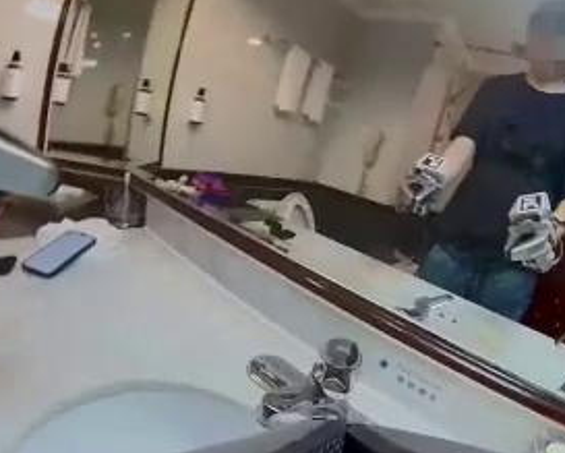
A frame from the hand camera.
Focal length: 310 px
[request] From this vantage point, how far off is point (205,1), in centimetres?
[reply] 128 cm
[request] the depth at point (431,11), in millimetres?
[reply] 1592 mm
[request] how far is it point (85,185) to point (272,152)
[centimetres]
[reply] 104 cm
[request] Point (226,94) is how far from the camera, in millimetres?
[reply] 1507 mm
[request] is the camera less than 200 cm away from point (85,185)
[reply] yes
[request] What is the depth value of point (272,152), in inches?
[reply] 71 in
